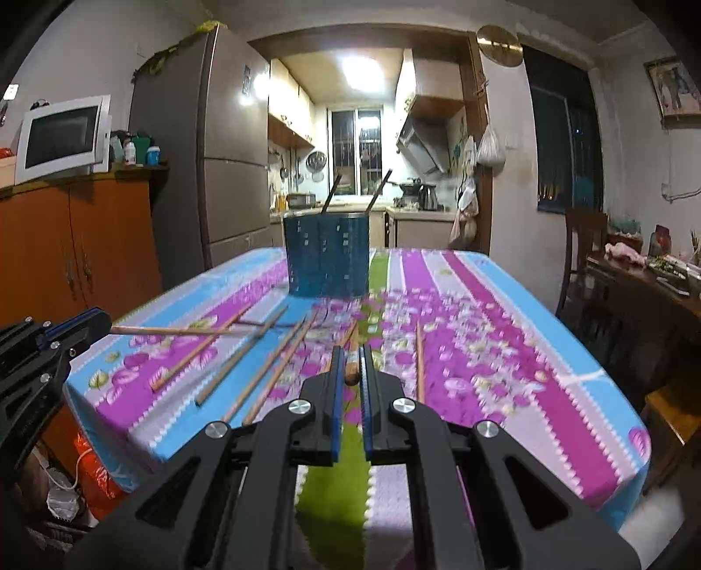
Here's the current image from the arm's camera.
Operator: Can you tell whether the dark blue perforated utensil holder is broader than 8 cm?
Robot: yes
Operator: Please give distance of the fridge at column 228, row 153 from the table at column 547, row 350. (Unit: centimeters)
Robot: I'd say 127.1 cm.
